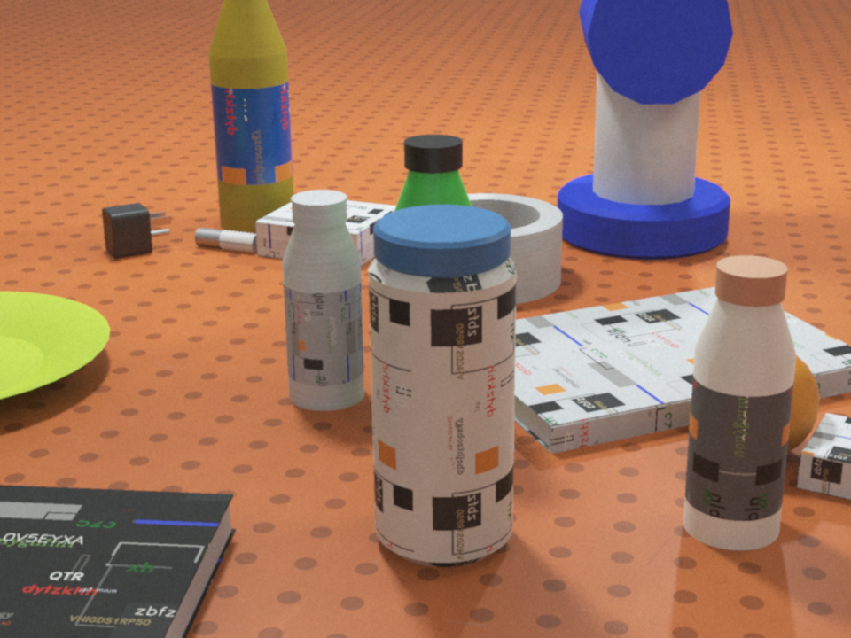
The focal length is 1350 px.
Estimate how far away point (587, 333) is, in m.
0.813
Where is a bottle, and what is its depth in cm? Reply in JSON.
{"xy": [740, 408], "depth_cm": 58.3}
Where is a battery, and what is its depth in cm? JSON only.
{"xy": [226, 239], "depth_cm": 101.4}
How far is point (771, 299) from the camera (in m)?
0.573
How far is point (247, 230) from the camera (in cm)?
105.9
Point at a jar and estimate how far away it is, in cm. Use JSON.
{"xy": [442, 383], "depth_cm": 55.8}
